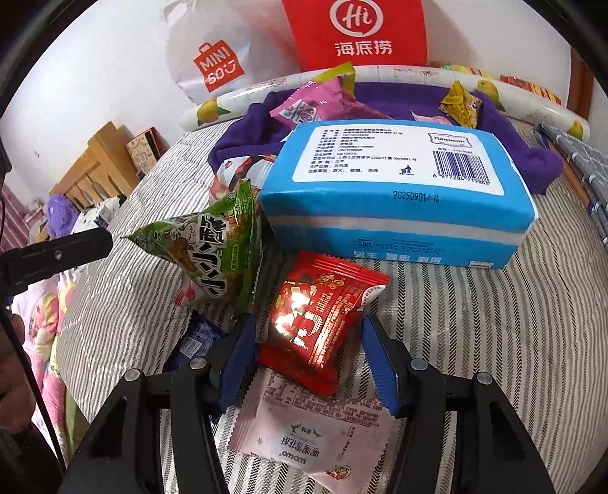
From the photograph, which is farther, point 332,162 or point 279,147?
point 279,147

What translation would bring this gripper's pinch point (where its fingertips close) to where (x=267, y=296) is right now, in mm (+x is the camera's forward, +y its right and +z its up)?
(18, -28, 12)

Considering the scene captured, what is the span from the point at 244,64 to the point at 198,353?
0.440 meters

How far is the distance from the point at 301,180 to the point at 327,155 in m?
0.024

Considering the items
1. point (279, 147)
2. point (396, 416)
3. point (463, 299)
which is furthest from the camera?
point (279, 147)

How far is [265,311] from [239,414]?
0.066 meters

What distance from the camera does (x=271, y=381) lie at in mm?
113

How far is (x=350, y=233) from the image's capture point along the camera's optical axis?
129mm

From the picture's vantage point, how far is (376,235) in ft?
0.408

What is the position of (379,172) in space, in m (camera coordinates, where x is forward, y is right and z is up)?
(0.107, 0.035, 0.043)

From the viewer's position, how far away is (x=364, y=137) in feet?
0.417

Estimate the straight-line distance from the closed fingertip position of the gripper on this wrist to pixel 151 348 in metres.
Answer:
0.131

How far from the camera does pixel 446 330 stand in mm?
110

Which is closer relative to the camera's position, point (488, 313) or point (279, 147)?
point (488, 313)

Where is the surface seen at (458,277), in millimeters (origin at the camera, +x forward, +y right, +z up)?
(125, 94, -12)

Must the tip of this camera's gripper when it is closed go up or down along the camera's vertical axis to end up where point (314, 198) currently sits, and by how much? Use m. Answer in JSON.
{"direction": "up", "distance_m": 0.067}

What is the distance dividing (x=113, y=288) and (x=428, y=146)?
314mm

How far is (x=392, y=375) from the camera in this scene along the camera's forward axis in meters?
0.071

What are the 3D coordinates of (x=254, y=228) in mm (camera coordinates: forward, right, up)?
(114, -27, 15)

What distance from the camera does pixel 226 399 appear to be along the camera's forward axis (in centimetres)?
6.6

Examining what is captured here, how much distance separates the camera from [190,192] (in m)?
0.254

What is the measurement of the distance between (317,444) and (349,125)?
0.184 meters

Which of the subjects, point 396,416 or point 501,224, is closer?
point 396,416

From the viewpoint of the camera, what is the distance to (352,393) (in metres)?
0.105

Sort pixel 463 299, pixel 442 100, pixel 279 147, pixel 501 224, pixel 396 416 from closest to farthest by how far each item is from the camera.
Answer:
1. pixel 396 416
2. pixel 501 224
3. pixel 463 299
4. pixel 279 147
5. pixel 442 100

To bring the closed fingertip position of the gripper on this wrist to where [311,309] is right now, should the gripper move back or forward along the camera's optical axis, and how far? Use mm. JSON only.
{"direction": "back", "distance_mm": 18}

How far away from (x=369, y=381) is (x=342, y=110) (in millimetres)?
213
